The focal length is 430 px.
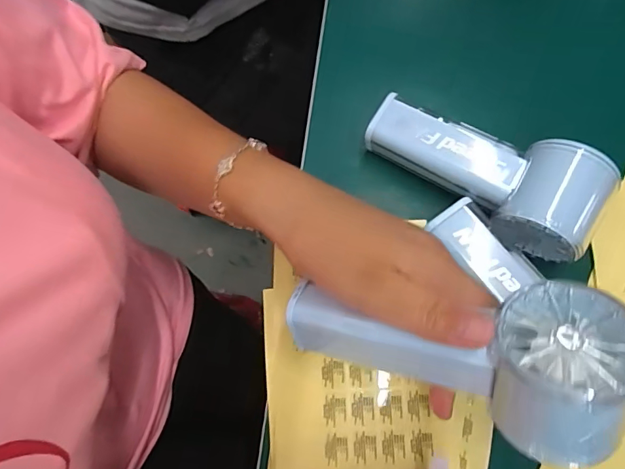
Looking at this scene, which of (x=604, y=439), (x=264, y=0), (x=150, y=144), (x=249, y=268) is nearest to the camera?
(x=604, y=439)

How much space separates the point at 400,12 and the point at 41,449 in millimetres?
398

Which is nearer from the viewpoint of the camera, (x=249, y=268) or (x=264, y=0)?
(x=264, y=0)

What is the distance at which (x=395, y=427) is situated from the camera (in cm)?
25.4

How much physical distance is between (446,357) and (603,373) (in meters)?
0.058

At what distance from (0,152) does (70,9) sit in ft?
0.559

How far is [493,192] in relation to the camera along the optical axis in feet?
0.844

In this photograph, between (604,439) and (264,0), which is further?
(264,0)

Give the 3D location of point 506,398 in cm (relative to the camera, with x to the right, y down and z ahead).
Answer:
(8.2, 6.9, 17.6)

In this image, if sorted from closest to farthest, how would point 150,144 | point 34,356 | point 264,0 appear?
point 34,356 < point 150,144 < point 264,0

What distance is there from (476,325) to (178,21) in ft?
1.387

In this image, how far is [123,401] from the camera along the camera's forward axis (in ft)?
1.120

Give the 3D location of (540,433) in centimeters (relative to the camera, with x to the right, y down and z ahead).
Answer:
(9.5, 8.3, 17.3)

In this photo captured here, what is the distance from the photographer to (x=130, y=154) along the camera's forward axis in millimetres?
298

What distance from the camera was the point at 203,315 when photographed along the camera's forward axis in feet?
1.600

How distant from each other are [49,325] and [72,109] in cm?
14.3

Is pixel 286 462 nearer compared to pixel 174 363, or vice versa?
pixel 286 462

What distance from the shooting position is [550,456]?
174 mm

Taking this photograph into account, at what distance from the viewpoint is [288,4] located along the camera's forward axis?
48.6 centimetres

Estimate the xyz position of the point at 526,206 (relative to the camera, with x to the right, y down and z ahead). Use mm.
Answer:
(124, -16, 240)

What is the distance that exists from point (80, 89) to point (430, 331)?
258 millimetres

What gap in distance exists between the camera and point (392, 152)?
285 mm

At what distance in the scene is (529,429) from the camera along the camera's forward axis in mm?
176
